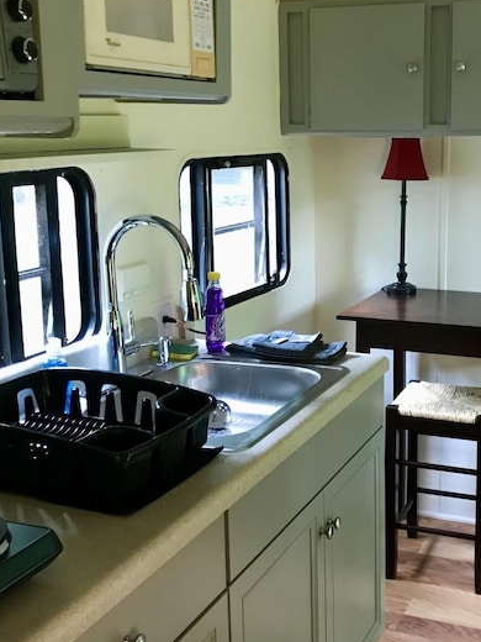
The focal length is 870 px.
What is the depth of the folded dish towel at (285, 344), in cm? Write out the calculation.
Edges: (226, 345), (346, 353)
Real span ≈ 33.1 cm
Apparent span = √((346 − 226)² + (353 − 345)²) = 120 px
Distance = focal length × real span / apparent span = 870 × 33.1 / 120 = 240.0 cm
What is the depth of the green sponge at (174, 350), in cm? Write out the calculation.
Edges: (151, 351), (199, 351)
Real span ≈ 13.4 cm
Apparent span = 199 − 151 = 48 px
Distance = focal length × real span / apparent span = 870 × 13.4 / 48 = 242.9 cm
